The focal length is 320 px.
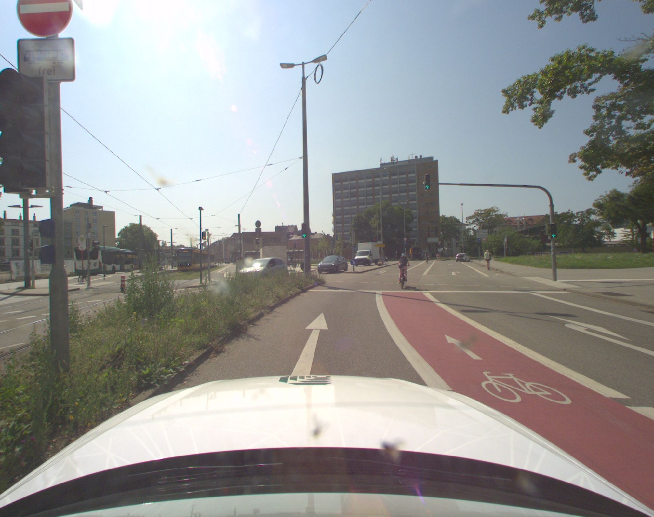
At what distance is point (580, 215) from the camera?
84877 mm

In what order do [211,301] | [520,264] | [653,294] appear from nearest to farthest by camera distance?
[211,301]
[653,294]
[520,264]

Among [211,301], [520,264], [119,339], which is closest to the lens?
[119,339]

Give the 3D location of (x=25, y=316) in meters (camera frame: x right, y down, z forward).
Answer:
(-8.77, 1.66, 8.44)

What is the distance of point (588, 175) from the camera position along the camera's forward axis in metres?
12.9

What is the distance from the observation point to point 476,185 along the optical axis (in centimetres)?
1831

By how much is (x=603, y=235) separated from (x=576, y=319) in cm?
9621

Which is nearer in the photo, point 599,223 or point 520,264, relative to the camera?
point 520,264

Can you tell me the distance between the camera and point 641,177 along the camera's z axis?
563 inches

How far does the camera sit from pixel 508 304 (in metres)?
10.3

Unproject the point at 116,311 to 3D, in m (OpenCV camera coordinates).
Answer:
(-4.35, 1.07, 6.15)

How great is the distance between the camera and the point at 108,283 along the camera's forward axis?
70.0 ft

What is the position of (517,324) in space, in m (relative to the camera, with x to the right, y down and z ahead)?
(4.12, 1.42, 7.30)

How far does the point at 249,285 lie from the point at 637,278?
19.6 m

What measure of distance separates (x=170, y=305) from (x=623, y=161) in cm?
2116

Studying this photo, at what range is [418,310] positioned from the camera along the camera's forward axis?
29.5 ft

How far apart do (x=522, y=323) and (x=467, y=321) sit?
1121mm

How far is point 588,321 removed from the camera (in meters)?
7.74

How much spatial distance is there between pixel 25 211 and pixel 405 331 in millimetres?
22169

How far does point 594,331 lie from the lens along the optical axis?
6735mm

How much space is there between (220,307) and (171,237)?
180 ft

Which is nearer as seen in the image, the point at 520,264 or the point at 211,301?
the point at 211,301

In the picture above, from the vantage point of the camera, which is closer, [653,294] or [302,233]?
[653,294]
